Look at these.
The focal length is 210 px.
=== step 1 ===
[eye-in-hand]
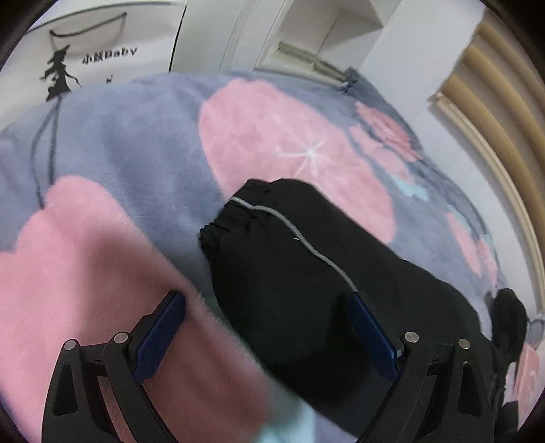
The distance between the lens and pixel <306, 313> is 10.0 cm.
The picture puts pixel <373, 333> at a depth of 7.6 cm.
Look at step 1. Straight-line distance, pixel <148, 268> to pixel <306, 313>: 8.5 cm.
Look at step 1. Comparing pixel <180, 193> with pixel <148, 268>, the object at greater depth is pixel <180, 193>.
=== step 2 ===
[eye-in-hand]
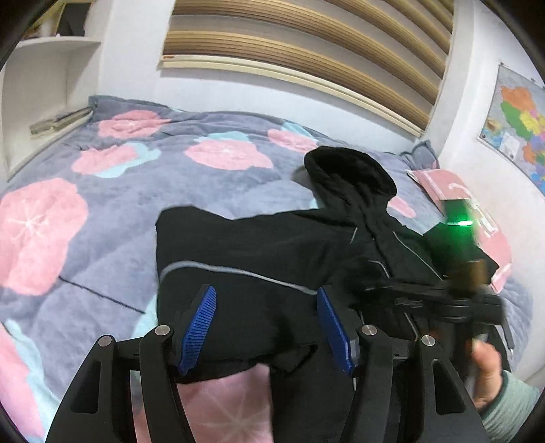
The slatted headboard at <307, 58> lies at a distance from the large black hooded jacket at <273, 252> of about 80.3 cm.
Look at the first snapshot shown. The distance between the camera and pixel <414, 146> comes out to 56.3 cm.
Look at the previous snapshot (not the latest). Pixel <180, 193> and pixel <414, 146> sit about 77.2 cm from each other.
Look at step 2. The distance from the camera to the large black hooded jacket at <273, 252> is 24.7 cm.
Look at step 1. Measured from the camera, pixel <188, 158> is 13.7 cm away.
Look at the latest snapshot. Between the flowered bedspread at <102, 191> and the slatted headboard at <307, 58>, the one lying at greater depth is the slatted headboard.
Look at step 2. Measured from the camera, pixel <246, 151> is 54.7 cm away.
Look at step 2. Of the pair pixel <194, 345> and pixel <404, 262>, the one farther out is pixel <404, 262>.
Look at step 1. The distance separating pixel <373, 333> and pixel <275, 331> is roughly 4.7 cm.
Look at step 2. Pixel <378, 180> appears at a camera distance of 50.8 cm.
